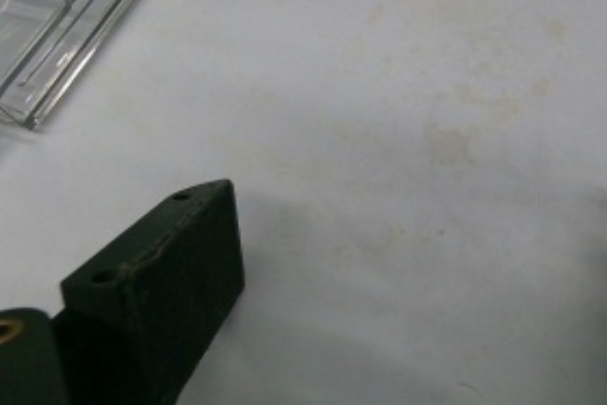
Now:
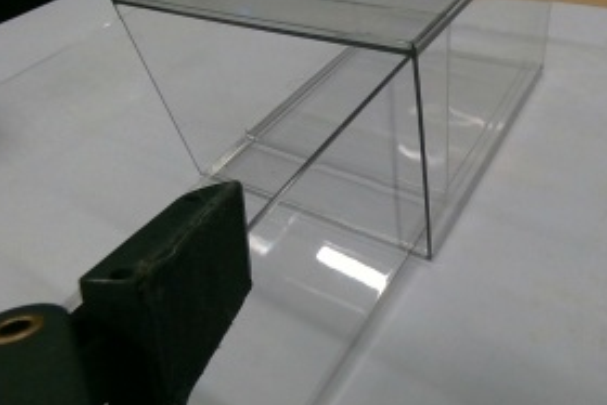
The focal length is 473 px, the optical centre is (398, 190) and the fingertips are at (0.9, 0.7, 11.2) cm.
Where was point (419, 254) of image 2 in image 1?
[8, 116]
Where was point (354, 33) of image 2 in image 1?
out of view
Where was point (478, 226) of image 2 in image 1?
[147, 55]
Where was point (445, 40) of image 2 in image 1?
out of view
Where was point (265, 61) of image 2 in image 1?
out of view
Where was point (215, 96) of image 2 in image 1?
out of view
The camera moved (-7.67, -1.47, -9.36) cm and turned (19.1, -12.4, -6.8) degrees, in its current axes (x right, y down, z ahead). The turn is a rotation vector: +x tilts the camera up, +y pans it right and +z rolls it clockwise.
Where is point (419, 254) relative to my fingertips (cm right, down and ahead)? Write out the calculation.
Match in image 1: (8, 116)
Lens distortion: small
With the camera's turn undone = (8, 116) rotated by (-19.1, 12.4, 6.8) degrees = (159, 241)
Shift in x = 159 - 419 = -260 px
Pixels from centre = 159 - 398 = -239 px
Depth = (focal length * move right - pixels from centre * move ahead) / shift = (473 * (-7.67) - (-239) * (-9.36)) / (-260) = (-3627.91 - 2237.04) / (-260) = -5864.95 / (-260) = 22.6 cm
Right of the camera = (x - centre x) * depth / focal length = (419 - 398) * 22.6 / 473 = 1.0 cm
Down from the camera = (y - centre y) * depth / focal length = (254 - 190) * 22.6 / 473 = 3.1 cm
Offset = (right, down, depth) - fingertips = (1.0, 3.1, 22.6) - (0.9, 0.7, 11.2) = (0.1, 2.4, 11.4) cm
Between the fingers? no
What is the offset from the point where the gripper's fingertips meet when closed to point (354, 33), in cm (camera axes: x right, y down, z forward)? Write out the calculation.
Match in image 1: out of view, so can't triangulate
Depth by eye: about 16.3 cm
Right of the camera = (x - centre x) * depth / focal length = (354 - 398) * 16.3 / 473 = -1.5 cm
Down from the camera = (y - centre y) * depth / focal length = (33 - 190) * 16.3 / 473 = -5.4 cm
Offset = (right, down, depth) - fingertips = (-1.5, -5.4, 16.3) - (0.9, 0.7, 11.2) = (-2.4, -6.1, 5.1) cm
Between the fingers? no
